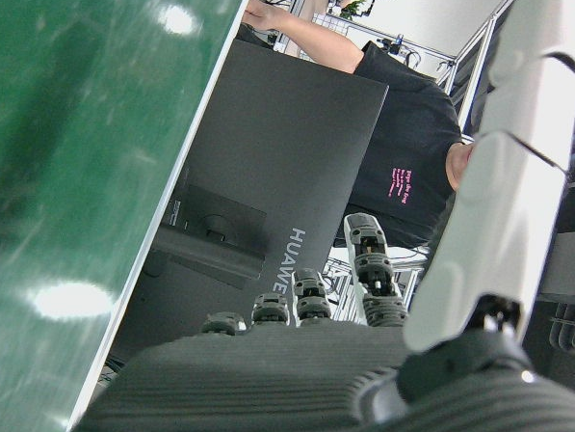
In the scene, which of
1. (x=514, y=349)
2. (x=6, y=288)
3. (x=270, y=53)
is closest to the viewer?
(x=514, y=349)

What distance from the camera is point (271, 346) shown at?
0.09 m

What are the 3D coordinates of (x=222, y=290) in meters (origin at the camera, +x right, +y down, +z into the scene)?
(-0.094, 0.108, 0.648)

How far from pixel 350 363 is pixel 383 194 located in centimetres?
101.1

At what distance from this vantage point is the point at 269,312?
0.21m

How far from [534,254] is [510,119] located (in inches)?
0.91

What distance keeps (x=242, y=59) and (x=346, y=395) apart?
1.903ft

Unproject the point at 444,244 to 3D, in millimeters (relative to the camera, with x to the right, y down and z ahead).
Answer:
(27, 5, 77)

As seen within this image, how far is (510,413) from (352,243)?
0.16 m

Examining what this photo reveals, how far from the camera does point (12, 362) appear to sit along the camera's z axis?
0.15 m

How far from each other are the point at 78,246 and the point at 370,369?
129mm

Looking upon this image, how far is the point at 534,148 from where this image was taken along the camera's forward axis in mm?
73

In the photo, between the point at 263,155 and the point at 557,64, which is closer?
the point at 557,64

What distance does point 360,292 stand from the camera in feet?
0.65

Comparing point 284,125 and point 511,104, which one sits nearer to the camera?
point 511,104

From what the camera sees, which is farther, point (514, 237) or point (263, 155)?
point (263, 155)

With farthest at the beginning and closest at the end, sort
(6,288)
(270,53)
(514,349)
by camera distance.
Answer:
(270,53), (6,288), (514,349)

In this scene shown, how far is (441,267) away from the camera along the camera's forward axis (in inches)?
2.98

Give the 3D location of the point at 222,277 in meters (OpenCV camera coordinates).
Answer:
(-0.093, 0.088, 0.644)

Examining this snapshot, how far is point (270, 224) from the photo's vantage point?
2.028 feet

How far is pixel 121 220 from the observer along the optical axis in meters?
0.20

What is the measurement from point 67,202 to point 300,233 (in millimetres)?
476

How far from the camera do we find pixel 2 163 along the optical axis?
106 mm
